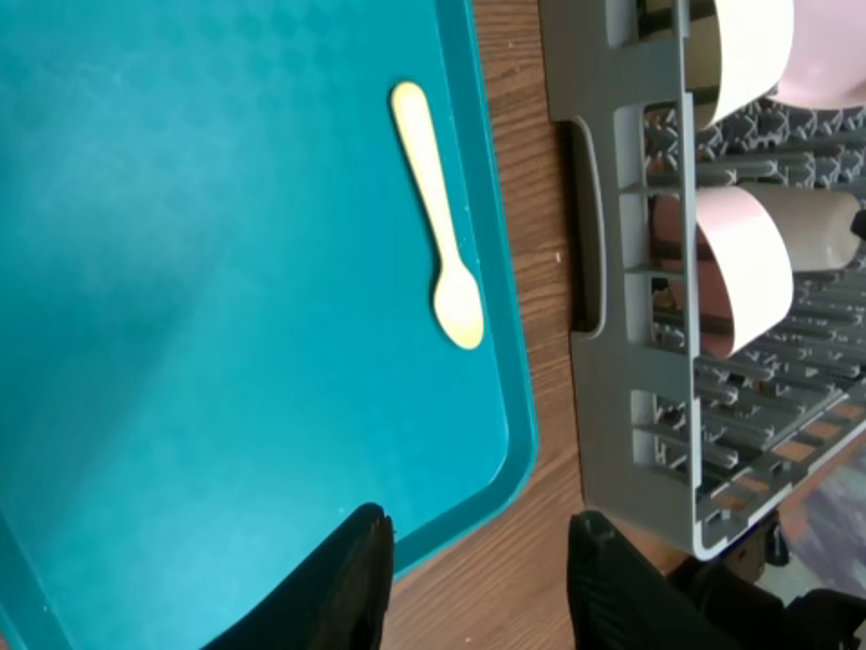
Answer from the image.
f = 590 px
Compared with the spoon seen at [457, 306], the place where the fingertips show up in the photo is lower.
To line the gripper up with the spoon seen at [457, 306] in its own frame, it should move 15 millimetres left and 78 millimetres down.
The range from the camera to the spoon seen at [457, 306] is 367 millimetres.
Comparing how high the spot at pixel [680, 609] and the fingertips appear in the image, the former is lower.
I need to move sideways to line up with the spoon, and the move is 15 millimetres left.
